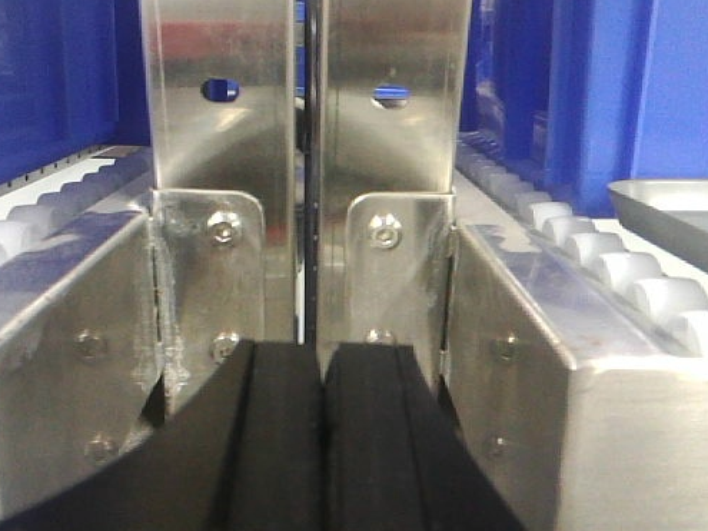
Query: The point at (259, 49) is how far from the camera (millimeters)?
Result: Maybe 226 mm.
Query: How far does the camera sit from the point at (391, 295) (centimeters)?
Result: Maybe 26.1 cm.
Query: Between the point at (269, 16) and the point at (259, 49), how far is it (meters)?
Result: approx 0.011 m
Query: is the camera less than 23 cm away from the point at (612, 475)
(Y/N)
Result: Y
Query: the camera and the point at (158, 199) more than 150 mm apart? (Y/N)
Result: Y
